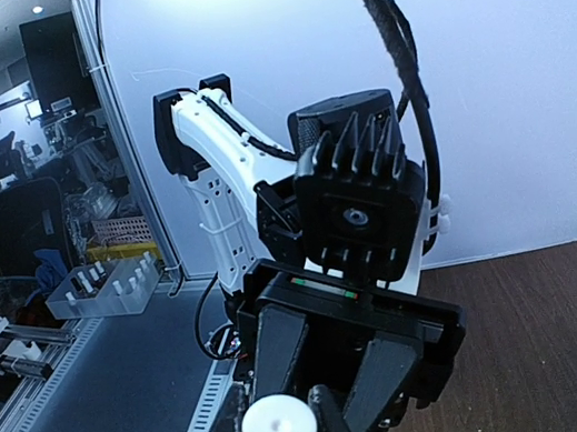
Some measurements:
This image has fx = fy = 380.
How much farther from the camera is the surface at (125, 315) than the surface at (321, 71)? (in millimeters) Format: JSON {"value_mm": 175}
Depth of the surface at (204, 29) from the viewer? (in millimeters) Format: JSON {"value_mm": 603}
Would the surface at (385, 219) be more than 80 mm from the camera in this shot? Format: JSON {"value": true}
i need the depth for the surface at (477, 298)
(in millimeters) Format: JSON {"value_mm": 608}
